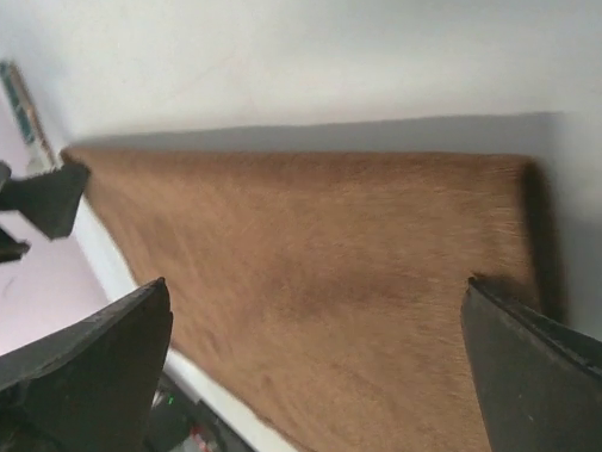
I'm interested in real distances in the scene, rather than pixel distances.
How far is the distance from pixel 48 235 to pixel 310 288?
343 mm

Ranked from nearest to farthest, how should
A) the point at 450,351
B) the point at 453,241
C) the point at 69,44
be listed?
1. the point at 453,241
2. the point at 450,351
3. the point at 69,44

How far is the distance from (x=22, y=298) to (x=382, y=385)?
0.80 m

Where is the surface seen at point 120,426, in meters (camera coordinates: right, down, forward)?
(-0.039, 0.043, 0.111)

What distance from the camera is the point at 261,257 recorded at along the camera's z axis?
0.829ft

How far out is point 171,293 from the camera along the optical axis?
1.491 feet

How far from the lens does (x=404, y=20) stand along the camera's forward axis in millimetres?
123

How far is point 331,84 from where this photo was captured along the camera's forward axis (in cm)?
15.5

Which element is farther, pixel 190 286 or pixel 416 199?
pixel 190 286

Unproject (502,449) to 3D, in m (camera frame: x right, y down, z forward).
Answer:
(0.046, 0.051, 0.115)

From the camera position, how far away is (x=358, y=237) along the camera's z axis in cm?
17.4

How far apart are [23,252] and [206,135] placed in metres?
0.30

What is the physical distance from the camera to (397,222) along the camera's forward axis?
0.501ft

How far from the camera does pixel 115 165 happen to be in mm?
383

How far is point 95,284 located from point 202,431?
380mm

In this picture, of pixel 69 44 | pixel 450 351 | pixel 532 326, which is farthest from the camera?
pixel 69 44

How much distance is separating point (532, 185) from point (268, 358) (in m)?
0.24

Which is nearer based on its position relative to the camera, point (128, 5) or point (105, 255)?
point (128, 5)

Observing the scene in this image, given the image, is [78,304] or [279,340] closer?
[279,340]

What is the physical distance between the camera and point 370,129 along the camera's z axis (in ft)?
0.50

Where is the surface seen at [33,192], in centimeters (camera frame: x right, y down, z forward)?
(-24.1, -3.0, 47.3)

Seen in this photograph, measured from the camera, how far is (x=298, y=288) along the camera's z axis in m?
0.24

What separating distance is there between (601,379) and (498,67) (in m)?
0.07
